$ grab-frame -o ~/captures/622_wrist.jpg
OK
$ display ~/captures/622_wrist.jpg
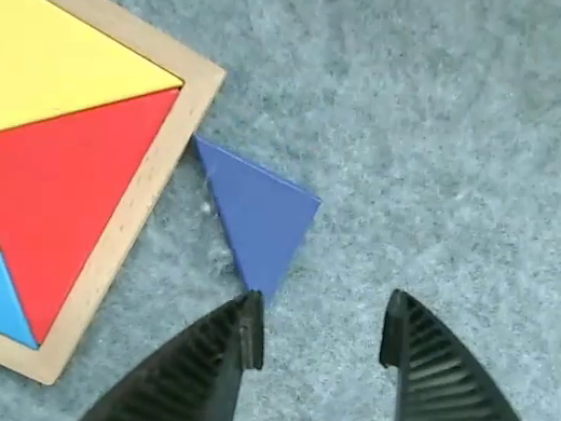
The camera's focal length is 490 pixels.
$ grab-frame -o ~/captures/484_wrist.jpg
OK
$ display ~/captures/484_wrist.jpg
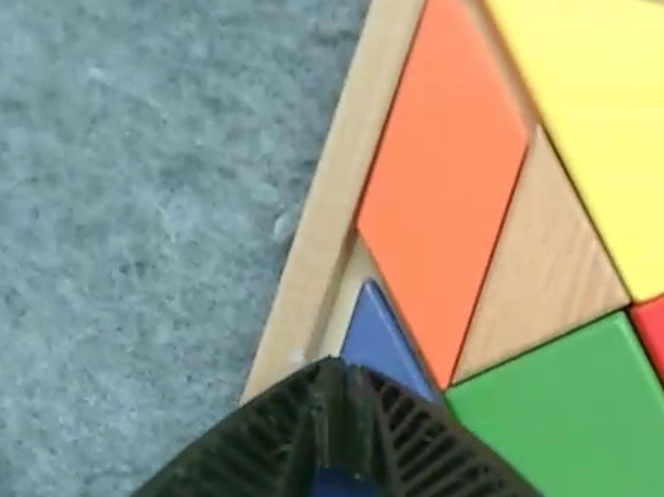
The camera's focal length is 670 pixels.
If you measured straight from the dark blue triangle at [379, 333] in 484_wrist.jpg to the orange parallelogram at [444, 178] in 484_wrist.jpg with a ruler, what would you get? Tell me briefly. I'd say 3.1 centimetres.
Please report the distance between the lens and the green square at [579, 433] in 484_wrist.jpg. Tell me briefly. I'd say 11.2 centimetres.
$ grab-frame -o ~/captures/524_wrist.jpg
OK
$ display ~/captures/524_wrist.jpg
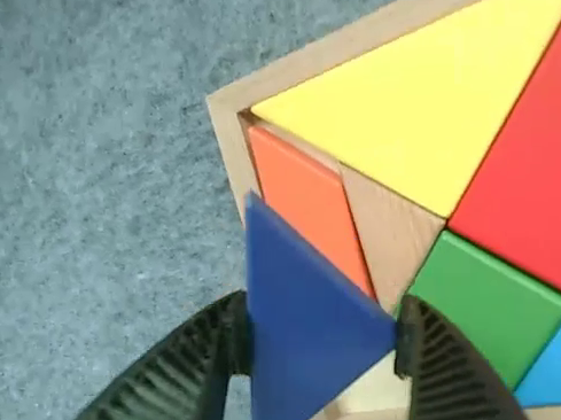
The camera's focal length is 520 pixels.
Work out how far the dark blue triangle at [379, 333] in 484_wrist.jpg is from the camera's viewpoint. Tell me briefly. Depth: 12.7 centimetres.
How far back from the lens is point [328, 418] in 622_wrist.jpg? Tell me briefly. I'd say 18.4 centimetres.
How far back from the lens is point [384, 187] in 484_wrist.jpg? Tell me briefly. The camera is 12.6 centimetres from point [384, 187] in 484_wrist.jpg.
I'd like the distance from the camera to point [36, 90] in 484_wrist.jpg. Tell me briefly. Close to 16.0 centimetres.
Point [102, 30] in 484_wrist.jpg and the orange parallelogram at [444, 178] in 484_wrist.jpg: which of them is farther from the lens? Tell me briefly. Looks like point [102, 30] in 484_wrist.jpg.
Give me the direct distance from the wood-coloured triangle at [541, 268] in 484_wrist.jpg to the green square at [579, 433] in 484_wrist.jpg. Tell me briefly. They're about 2.9 centimetres apart.
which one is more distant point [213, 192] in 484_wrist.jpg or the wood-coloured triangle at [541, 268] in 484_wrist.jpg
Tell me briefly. The more distant is point [213, 192] in 484_wrist.jpg.
